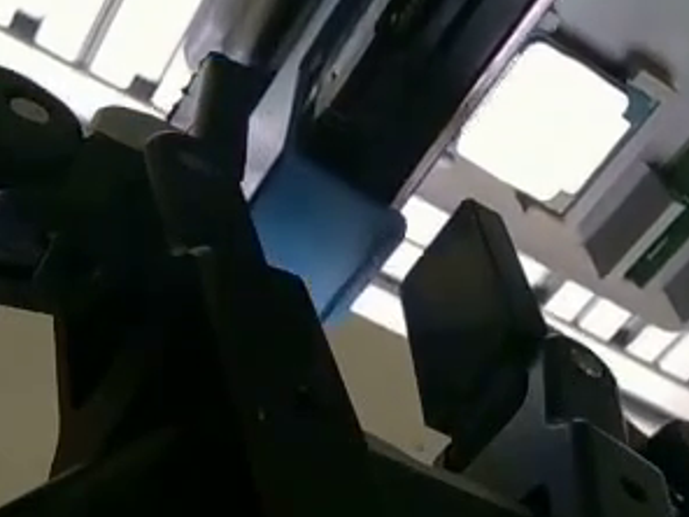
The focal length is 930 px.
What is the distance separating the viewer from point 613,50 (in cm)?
27.9

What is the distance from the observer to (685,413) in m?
0.376

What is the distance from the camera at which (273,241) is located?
5.25 inches

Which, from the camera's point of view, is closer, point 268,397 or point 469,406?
point 268,397

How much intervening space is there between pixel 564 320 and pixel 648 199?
0.071 meters

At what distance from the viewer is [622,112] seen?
28.2 cm

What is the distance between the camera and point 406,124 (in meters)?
0.127

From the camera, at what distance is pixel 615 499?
3.65 inches

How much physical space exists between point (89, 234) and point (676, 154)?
238 mm

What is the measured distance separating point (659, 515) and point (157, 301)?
56mm

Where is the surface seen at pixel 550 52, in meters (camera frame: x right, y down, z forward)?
(0.060, -0.060, 0.270)

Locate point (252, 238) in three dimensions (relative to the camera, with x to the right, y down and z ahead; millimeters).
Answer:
(-10, -2, 105)

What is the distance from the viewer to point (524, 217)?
1.030 feet

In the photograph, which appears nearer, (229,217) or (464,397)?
(229,217)

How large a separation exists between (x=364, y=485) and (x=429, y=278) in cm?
7.8

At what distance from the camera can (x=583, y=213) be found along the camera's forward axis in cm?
30.9

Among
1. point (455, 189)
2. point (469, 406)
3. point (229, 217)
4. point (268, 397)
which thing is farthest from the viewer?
point (455, 189)

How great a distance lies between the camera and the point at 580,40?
0.278 metres

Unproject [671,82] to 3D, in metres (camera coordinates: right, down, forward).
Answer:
(0.101, -0.054, 0.285)

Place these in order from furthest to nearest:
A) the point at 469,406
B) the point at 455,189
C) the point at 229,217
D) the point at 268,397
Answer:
the point at 455,189
the point at 469,406
the point at 229,217
the point at 268,397

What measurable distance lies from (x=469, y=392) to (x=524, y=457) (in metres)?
0.023

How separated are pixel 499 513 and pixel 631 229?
21.9cm

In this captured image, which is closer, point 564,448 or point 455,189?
point 564,448
